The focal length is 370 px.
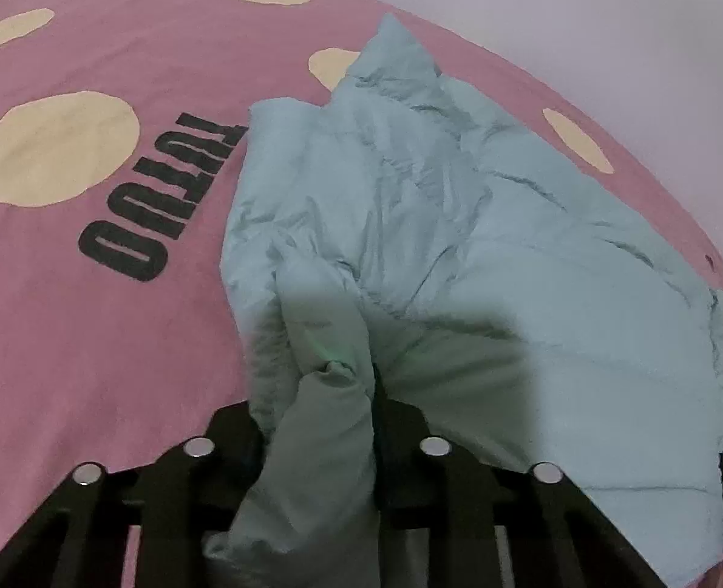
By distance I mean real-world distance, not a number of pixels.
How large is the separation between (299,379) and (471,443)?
2.88 inches

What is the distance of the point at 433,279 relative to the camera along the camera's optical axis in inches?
6.28

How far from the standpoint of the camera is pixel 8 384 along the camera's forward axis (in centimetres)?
8.6

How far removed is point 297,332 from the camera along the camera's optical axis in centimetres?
11.2

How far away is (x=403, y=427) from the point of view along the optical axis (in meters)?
0.089

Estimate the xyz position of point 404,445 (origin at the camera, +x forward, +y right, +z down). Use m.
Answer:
(0.083, 0.011, 0.035)

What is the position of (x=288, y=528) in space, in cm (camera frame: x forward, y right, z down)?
(6.4, -1.3, 4.7)

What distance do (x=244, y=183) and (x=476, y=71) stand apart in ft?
1.125

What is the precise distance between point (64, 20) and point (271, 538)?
433 mm

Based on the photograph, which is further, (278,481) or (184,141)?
(184,141)

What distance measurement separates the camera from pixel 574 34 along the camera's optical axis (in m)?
0.384

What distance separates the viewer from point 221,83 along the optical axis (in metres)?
0.204

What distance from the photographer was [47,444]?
0.277 feet

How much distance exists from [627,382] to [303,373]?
7.19 inches

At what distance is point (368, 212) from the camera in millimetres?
152

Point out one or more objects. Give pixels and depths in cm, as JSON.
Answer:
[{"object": "pink bedspread", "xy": [14, 348], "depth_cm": 9.3}, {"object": "pale green puffer jacket", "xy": [471, 232], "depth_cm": 18.4}]

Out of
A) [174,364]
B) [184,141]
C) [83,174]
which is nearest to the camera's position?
[174,364]

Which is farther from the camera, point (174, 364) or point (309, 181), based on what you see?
point (309, 181)
